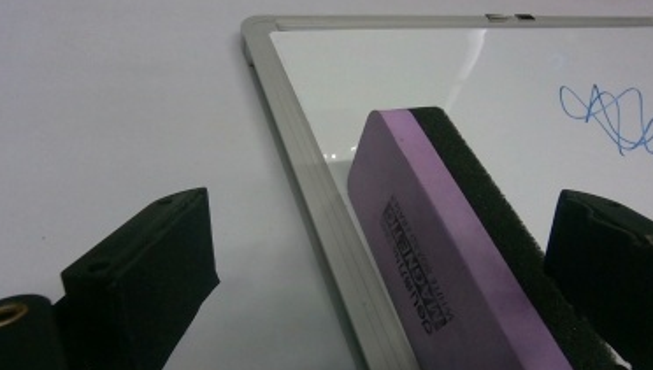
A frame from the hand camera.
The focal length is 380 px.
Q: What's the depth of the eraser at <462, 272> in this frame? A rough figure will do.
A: 11 cm
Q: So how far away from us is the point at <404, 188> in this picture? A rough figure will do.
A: 13 cm
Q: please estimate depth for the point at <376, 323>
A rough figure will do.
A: 14 cm
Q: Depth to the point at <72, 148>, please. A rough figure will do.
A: 18 cm
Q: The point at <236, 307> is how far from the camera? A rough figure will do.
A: 15 cm
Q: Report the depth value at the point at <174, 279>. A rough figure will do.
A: 8 cm
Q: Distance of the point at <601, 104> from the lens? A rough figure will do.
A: 27 cm
